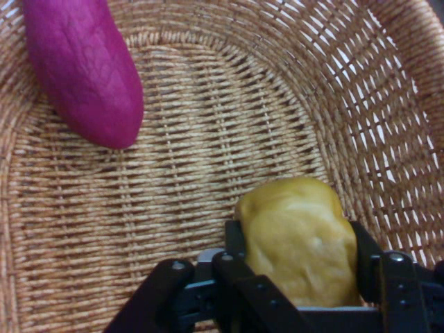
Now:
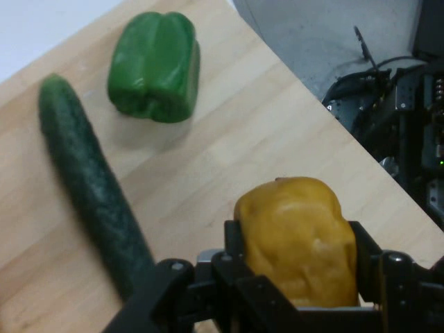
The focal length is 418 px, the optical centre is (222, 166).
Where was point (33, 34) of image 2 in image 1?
out of view
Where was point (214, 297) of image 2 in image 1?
moved
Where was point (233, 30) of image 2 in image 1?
out of view
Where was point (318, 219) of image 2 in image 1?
moved
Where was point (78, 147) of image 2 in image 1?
out of view
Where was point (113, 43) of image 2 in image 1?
out of view
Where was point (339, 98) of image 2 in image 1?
out of view
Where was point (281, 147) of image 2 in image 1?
out of view
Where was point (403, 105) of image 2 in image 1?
out of view
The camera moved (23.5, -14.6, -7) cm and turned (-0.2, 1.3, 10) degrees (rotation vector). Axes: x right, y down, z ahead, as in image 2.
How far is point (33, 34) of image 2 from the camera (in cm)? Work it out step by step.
Same point in image 1: out of view, so can't triangulate
Estimated depth ≈ 39.1 cm
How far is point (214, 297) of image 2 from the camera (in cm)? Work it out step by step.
Same point in image 1: it moved, so can't triangulate
Estimated depth ≈ 13.4 cm
